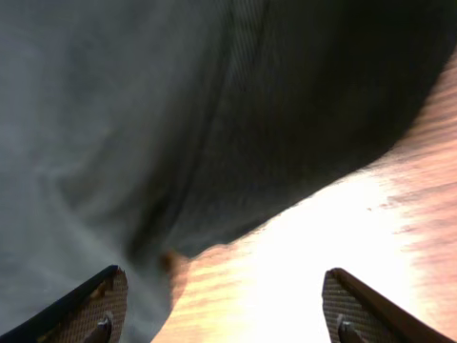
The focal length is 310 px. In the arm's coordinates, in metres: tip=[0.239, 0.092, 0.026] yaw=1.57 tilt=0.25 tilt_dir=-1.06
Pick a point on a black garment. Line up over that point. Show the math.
Black garment: at (138, 120)
Going straight down, the gripper lands at: (244, 207)
Gap right in the image: about -0.042 m
Gap up in the image: about 0.034 m
Image right, in the arm's axes = (cos(yaw), sin(yaw)) = (cos(1.57), sin(1.57)) = (0.001, 1.000)
Image up, in the arm's axes = (-sin(yaw), cos(yaw)) = (-1.000, 0.001)
Move = gap right * image right + gap up * image up = -0.042 * (0.001, 1.000) + 0.034 * (-1.000, 0.001) = (-0.034, -0.042) m
Target = tip + move = (0.239, 0.092) + (-0.034, -0.042) = (0.205, 0.050) m
Length of the move = sqrt((-0.034)^2 + (-0.042)^2) = 0.054 m
Lined up before moving (within 0.02 m)? 0.054 >= 0.02, so no
